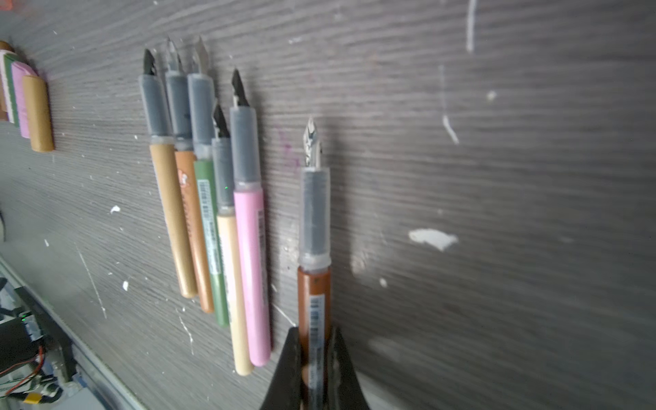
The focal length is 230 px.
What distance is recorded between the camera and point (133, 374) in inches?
8.43

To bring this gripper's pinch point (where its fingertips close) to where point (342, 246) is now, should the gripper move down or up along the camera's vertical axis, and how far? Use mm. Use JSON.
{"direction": "up", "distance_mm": 36}

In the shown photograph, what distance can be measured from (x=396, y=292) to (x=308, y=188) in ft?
0.149

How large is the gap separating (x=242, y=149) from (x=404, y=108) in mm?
60

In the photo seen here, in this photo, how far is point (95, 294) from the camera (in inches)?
8.87

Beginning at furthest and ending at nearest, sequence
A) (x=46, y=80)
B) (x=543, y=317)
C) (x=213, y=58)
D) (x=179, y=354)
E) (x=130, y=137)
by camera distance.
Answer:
(x=46, y=80) > (x=179, y=354) > (x=130, y=137) > (x=213, y=58) > (x=543, y=317)

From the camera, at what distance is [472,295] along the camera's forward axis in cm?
6.9

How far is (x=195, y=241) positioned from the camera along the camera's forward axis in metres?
0.115

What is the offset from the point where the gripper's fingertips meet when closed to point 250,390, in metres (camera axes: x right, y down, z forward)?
(-0.035, 0.047, 0.037)

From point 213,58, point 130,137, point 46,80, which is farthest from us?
point 46,80

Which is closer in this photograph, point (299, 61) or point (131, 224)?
point (299, 61)

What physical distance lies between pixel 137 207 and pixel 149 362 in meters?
0.128

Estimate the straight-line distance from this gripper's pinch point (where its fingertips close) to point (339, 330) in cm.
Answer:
1.4

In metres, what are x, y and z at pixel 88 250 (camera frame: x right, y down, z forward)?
(-0.209, 0.037, 0.213)

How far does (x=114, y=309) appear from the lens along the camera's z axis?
207 mm

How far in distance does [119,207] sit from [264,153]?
0.140 meters

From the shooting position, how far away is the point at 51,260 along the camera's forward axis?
0.918 feet

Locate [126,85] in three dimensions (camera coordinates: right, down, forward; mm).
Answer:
(-110, -67, 135)

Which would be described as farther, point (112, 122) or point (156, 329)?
point (156, 329)

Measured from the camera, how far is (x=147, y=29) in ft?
0.387

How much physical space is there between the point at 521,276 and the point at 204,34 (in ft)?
0.466

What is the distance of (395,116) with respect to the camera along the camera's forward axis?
0.070 metres

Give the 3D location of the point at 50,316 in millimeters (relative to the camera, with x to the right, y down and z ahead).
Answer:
(-368, 143, 318)

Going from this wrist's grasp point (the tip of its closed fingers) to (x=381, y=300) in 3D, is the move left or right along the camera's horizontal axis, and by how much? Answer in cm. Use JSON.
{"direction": "right", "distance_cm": 2.5}

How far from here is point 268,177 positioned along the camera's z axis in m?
0.099

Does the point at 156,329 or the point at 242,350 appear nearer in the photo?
the point at 242,350

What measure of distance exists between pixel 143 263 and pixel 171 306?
36 millimetres
